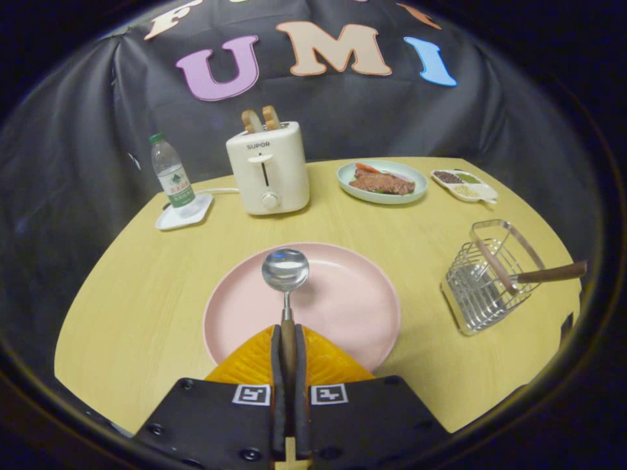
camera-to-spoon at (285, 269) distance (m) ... 0.194
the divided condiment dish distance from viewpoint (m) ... 0.422
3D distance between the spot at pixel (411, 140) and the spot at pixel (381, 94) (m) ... 0.217
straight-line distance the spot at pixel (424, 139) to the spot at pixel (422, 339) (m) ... 0.760
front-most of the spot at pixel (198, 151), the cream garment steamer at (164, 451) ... Not found
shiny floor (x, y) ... Not in view
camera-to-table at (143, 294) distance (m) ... 0.255
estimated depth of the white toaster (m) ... 0.329
